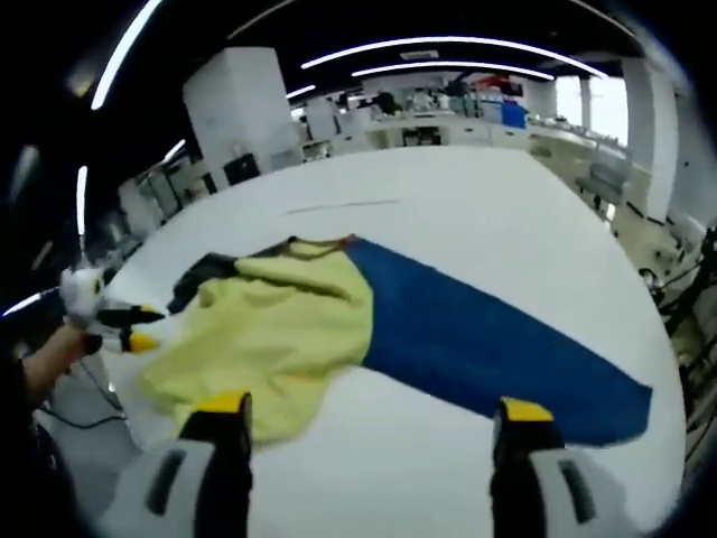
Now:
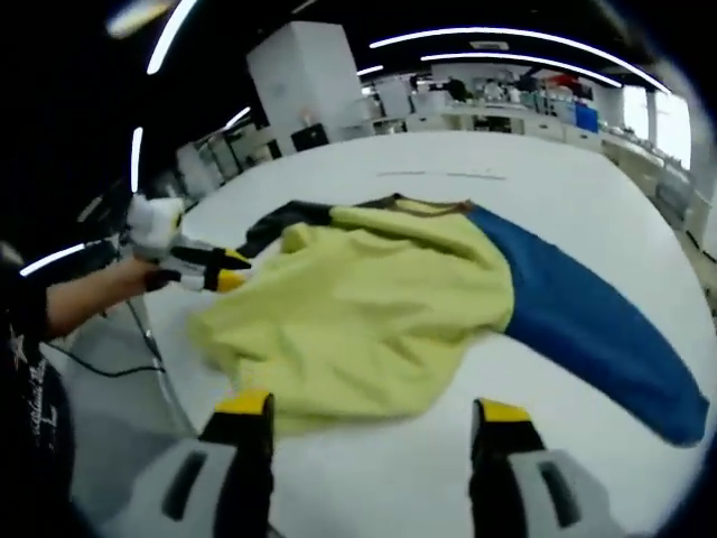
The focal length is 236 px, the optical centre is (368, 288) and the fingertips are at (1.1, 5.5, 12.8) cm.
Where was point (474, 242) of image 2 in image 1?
[344, 281]
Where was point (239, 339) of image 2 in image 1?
[174, 387]
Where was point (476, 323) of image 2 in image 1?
[333, 359]
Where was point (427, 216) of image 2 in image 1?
[311, 259]
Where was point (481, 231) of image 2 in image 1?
[355, 267]
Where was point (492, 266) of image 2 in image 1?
[357, 302]
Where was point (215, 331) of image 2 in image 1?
[155, 383]
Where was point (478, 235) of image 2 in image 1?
[351, 273]
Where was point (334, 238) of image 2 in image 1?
[236, 291]
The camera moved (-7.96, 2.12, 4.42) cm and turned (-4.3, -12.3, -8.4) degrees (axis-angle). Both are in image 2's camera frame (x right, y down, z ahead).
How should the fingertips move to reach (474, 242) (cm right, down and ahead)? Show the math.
Match in image 1: (344, 281)
Lens distortion: too large to triangulate
Depth ≈ 23.4 cm
Right of the camera ≈ 11.4 cm
Down from the camera ≈ -5.0 cm
From the fingertips = (right, down, depth) − fingertips = (11.4, -5.0, 23.4) − (1.1, 5.5, 12.8) = (10.3, -10.5, 10.6) cm
If I closed now, would that point be between the fingertips? no
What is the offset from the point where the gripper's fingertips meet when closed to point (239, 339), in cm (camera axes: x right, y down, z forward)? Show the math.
Match in image 1: (174, 387)
Lens distortion: too large to triangulate
Depth ≈ 21.2 cm
Right of the camera ≈ -13.2 cm
Down from the camera ≈ 5.2 cm
From the fingertips = (right, down, depth) − fingertips = (-13.2, 5.2, 21.2) − (1.1, 5.5, 12.8) = (-14.3, -0.3, 8.4) cm
If I closed now, would that point be between the fingertips? no
